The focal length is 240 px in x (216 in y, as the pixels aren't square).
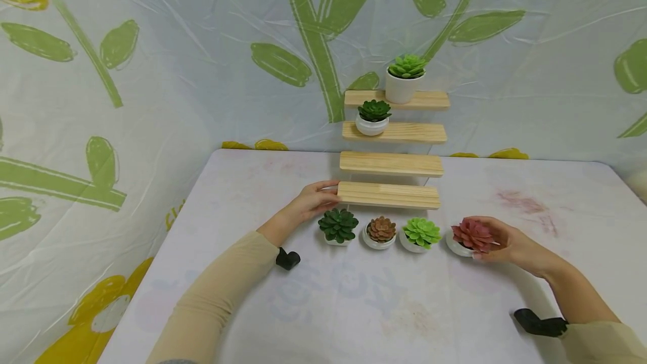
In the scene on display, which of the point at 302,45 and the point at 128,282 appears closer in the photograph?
the point at 302,45

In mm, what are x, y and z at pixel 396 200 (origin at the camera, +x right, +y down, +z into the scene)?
(159, 43, 468)

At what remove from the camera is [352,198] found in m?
0.474

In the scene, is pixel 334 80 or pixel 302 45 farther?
pixel 334 80

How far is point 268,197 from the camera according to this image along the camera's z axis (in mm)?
564

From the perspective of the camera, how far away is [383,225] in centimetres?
43.4

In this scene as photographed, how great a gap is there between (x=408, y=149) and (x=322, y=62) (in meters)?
0.327

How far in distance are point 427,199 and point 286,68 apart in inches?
15.46

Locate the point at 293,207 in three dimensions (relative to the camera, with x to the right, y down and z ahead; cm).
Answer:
(-4.0, 5.2, 42.3)

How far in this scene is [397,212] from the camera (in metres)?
0.500

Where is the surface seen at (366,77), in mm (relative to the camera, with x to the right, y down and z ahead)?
(102, -226, 473)

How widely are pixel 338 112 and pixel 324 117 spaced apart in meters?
0.036

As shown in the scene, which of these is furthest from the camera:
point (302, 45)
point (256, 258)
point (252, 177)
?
point (252, 177)

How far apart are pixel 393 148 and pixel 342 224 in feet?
1.007

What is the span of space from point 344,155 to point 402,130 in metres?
0.128

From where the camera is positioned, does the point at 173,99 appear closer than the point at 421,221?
No

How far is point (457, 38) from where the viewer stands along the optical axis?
39.4cm

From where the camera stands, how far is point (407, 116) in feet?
1.750

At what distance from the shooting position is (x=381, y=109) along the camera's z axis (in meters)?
0.427

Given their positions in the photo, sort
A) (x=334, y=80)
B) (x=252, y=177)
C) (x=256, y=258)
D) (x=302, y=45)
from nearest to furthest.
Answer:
(x=256, y=258), (x=302, y=45), (x=334, y=80), (x=252, y=177)

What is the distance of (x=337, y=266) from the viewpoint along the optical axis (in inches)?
17.57

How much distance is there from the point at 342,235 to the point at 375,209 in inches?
4.82

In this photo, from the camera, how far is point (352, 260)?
0.453 metres
